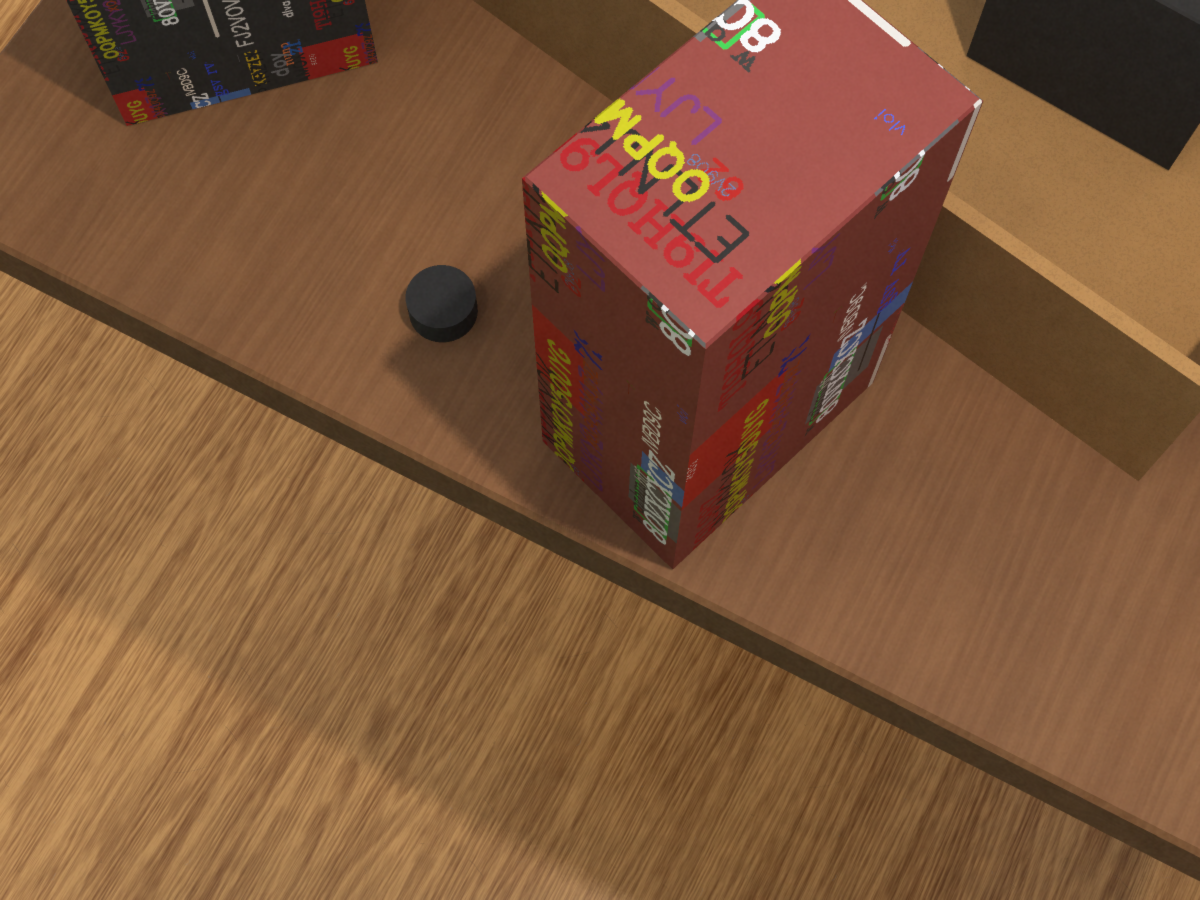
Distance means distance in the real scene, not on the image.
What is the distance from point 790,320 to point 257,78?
272mm

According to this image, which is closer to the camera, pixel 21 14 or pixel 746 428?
pixel 746 428

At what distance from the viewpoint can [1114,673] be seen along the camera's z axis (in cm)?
55.0

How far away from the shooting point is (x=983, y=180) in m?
0.61

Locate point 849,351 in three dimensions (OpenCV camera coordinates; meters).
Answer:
(0.076, -0.030, 0.519)

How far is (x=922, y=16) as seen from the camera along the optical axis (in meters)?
0.64

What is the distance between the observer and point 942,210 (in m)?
0.53

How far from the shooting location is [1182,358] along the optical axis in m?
0.51

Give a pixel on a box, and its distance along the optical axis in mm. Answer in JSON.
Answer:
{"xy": [733, 254], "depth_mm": 404}

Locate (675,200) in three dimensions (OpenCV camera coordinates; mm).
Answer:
(18, -60, 409)

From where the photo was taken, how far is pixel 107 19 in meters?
0.56

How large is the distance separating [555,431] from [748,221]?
164mm

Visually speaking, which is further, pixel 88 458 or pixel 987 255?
pixel 88 458

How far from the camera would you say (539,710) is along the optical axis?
1.32m

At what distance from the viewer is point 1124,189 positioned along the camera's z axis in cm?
61.1

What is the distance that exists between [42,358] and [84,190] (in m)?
0.86

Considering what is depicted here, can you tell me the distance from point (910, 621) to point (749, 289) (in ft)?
0.64

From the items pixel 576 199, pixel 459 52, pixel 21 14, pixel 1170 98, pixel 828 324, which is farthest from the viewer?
pixel 21 14
